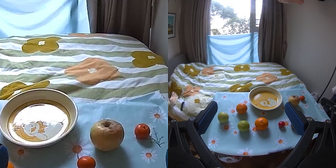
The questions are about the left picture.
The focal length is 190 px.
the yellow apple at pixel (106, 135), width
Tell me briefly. About 2.8 inches, judging by the image.
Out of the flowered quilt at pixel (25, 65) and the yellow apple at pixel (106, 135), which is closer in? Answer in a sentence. The yellow apple is closer to the camera.
